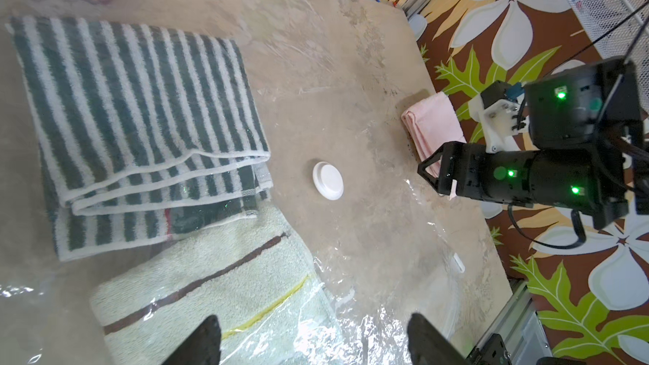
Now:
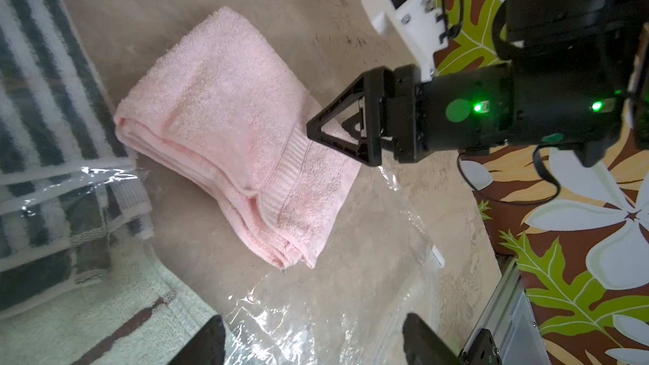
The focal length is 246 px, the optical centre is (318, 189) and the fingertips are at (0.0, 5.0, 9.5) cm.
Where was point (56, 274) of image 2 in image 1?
[235, 209]
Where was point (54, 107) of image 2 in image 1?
[239, 121]
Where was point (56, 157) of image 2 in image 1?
[240, 147]
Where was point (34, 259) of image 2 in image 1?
[226, 199]
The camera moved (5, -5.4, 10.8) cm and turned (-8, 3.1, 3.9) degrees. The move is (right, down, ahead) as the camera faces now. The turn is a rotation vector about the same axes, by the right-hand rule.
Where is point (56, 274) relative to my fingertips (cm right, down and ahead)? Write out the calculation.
Match in image 1: (235, 209)
Lens distortion: small
Without the rotation = (235, 209) rotated by (8, -3.1, -3.9) degrees = (221, 181)
Parallax in x = 221 - 56 = 165 px
Pixels from centre = 221 - 318 = -97 px
Depth = (focal length * move right - pixels from centre * move ahead) / parallax = (246 * 5 - (-97) * 10.8) / 165 = (1230 - (-1047.6)) / 165 = 2277.6 / 165 = 13.8 cm
Right of the camera ≈ -14.8 cm
Down from the camera ≈ 4.5 cm
From the fingertips = (right, down, depth) - fingertips = (-14.8, 4.5, 13.8) - (0.0, 5.0, 9.5) = (-14.8, -0.5, 4.3) cm
Between the fingers? no
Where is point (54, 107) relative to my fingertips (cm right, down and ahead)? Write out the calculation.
Match in image 1: (239, 121)
Lens distortion: small
Without the rotation = (239, 121) rotated by (8, -3.1, -3.9) degrees = (214, 87)
Parallax in x = 214 - 54 = 160 px
Pixels from centre = 214 - 318 = -104 px
Depth = (focal length * move right - pixels from centre * move ahead) / parallax = (246 * 5 - (-104) * 10.8) / 160 = (1230 - (-1123.2)) / 160 = 2353.2 / 160 = 14.7 cm
Right of the camera ≈ -15.8 cm
Down from the camera ≈ -4.6 cm
From the fingertips = (right, down, depth) - fingertips = (-15.8, -4.6, 14.7) - (0.0, 5.0, 9.5) = (-15.8, -9.6, 5.2) cm
Between the fingers? no
